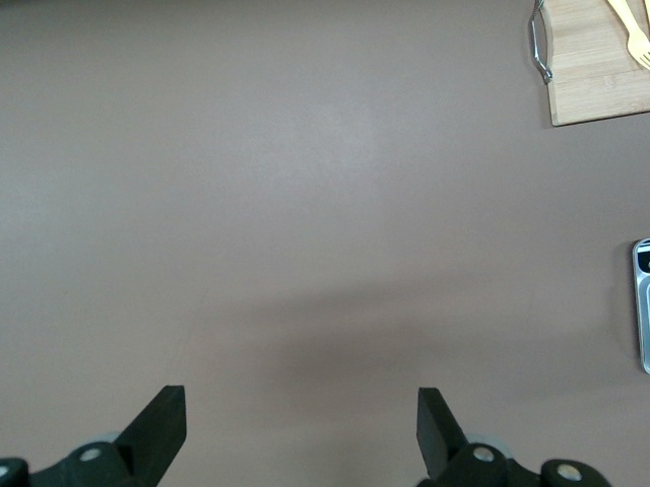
How far does the camera sit from the spot at pixel (37, 317)? Reply in plain English. -> It's about 24 inches away.
What is the depth value of the spot at pixel (221, 101)? Reply in plain English. -> Somewhere near 22 inches.
Tell me the distance between the spot at pixel (387, 176) and the spot at pixel (89, 57). Reply in plain English. -> Around 18 inches.
What's the camera depth reading for the spot at pixel (124, 117)? Reply in plain English. -> Looks like 22 inches.
Checking: how far is the spot at pixel (387, 176) from my camera right now? Reply in plain English. -> About 22 inches.
Give the depth of the spot at pixel (366, 183) relative to the camera. Reply in plain English. -> Maybe 22 inches.
What's the depth of the spot at pixel (89, 57) in this frame? Reply in plain English. -> The camera is 22 inches from the spot at pixel (89, 57).
Estimate depth: the spot at pixel (128, 59). Reply in plain English. -> I'd say 22 inches.
